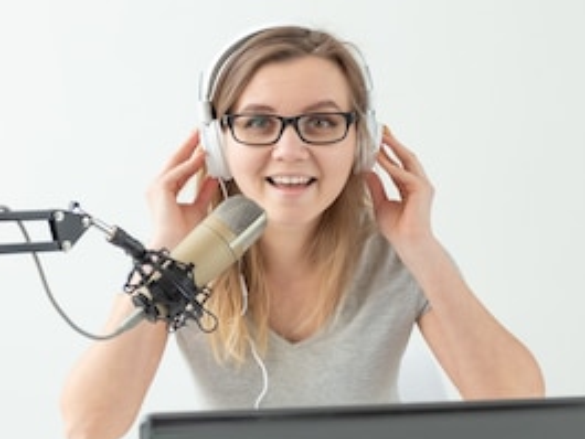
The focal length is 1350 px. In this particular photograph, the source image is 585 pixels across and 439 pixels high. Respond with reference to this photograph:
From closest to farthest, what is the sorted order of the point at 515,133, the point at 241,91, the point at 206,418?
1. the point at 206,418
2. the point at 241,91
3. the point at 515,133

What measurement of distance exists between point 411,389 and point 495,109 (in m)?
1.16

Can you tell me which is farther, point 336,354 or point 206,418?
point 336,354

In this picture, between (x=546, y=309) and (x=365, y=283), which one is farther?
(x=546, y=309)

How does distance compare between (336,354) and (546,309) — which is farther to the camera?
(546,309)

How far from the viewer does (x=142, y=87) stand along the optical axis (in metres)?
2.97

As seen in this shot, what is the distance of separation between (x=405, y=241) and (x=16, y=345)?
1.42 meters

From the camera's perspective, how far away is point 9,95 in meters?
2.97

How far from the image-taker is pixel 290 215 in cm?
181

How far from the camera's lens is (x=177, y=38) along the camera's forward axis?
2.96m

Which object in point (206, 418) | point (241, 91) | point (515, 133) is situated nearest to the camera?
point (206, 418)

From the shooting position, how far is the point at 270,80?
1.81 metres

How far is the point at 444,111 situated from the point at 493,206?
24 centimetres

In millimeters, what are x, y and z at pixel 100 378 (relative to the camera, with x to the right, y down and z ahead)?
(-256, 212, 1786)

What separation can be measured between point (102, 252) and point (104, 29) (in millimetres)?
494

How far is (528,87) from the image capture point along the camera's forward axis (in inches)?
117

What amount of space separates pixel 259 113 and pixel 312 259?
28 cm

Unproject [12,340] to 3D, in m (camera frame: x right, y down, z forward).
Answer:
(-0.64, 0.28, 3.04)

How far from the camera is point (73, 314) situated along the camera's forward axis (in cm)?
305

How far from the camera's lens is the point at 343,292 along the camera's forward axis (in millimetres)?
1955

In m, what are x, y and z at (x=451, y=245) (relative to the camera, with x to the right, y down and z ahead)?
(0.36, 0.06, 3.02)

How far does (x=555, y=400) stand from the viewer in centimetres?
115

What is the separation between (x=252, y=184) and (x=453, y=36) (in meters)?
1.28
